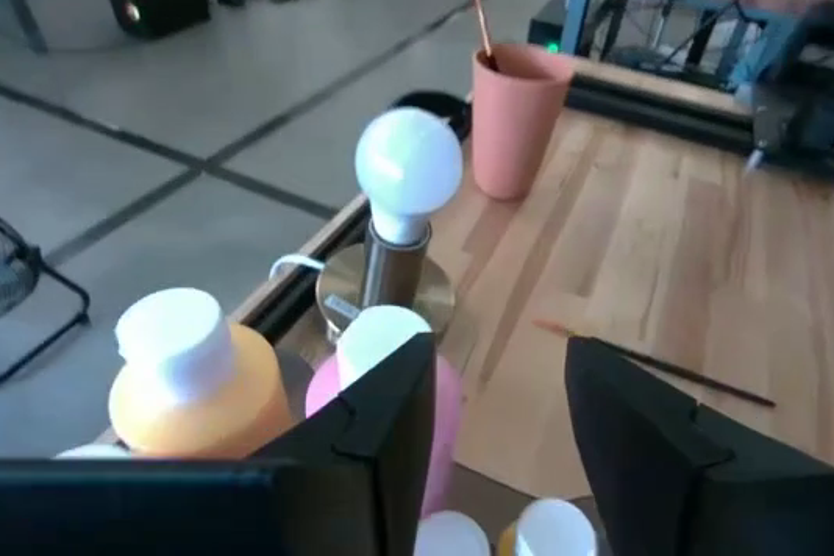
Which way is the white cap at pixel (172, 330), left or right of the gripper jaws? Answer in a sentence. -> Relative to the end effector, the white cap at pixel (172, 330) falls on the left.
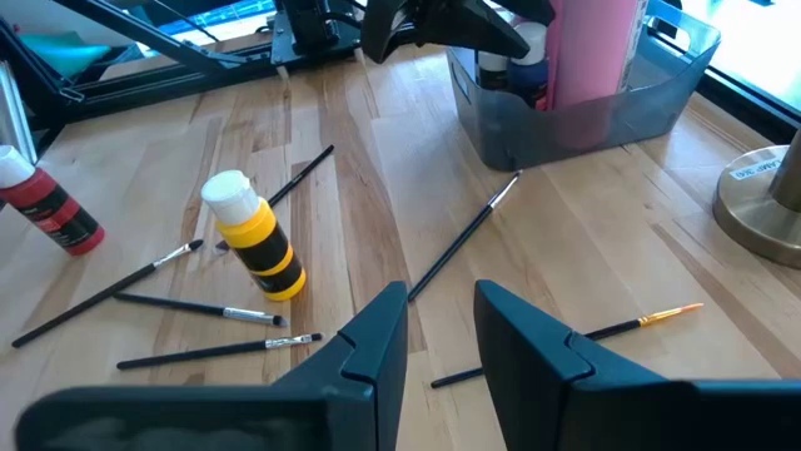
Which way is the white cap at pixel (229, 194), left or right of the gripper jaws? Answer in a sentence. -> Relative to the end effector, the white cap at pixel (229, 194) falls on the left.
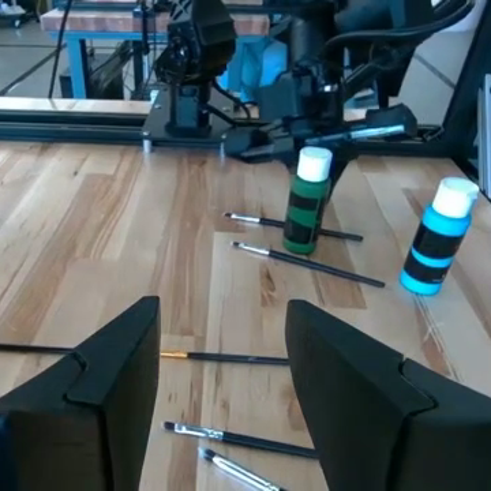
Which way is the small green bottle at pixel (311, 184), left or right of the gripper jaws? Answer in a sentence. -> Relative to the end effector, the small green bottle at pixel (311, 184) falls on the right.
